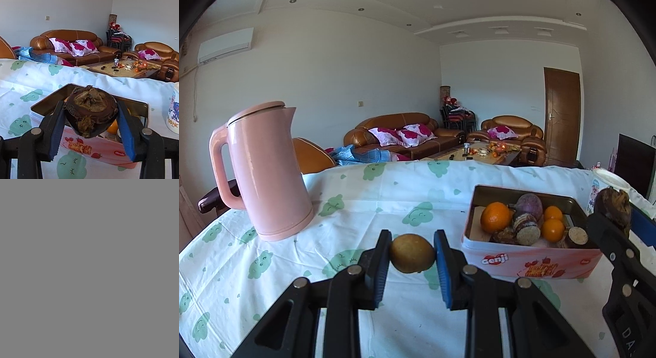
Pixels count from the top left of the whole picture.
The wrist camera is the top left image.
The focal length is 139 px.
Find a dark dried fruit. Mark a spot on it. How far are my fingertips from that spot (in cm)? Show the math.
Where the fingertips would meet: at (91, 107), depth ≈ 12.9 cm
Dark dried fruit: at (91, 113), depth ≈ 9.9 cm
Ahead = object depth - fingertip depth = 9.9 - 12.9 = -3.0 cm
Right of the fingertips ≈ 0.0 cm
Down from the fingertips ≈ -0.4 cm
Distance = √(ahead² + right² + down²) = √((-3.0)² + 0.0² + (-0.4)²) = 3.0 cm
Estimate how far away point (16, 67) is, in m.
0.408
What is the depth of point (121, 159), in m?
0.165
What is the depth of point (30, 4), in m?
2.396
